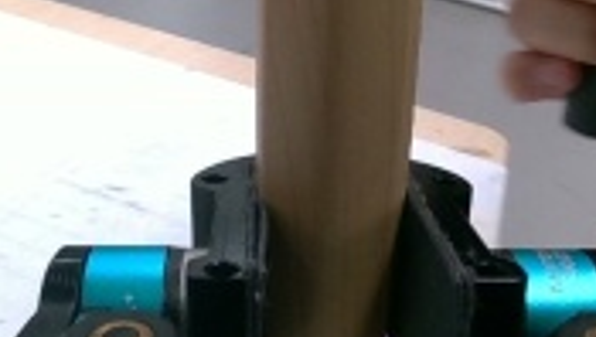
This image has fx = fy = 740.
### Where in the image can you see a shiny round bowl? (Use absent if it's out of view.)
absent

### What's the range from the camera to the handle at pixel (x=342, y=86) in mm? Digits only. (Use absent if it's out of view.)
83

